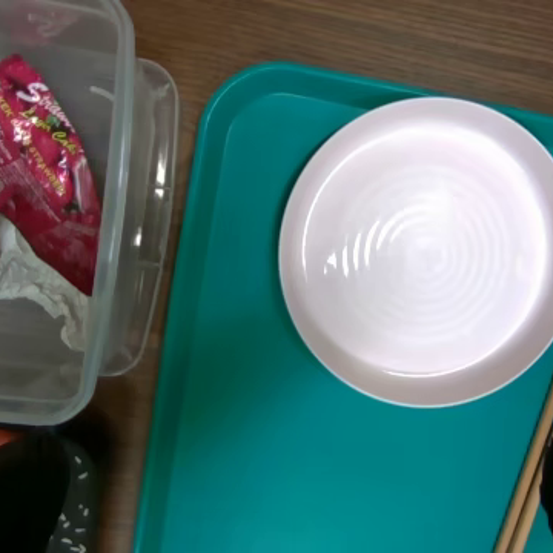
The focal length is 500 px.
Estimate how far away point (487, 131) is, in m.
0.30
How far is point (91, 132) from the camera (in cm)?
29.5
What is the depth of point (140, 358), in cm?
31.5
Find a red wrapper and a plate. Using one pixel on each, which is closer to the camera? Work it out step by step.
Red wrapper: pixel (0, 120), depth ≈ 27.0 cm
Plate: pixel (430, 240), depth ≈ 31.6 cm
Compare the depths: 27.0 < 31.6
Closer to the camera: red wrapper
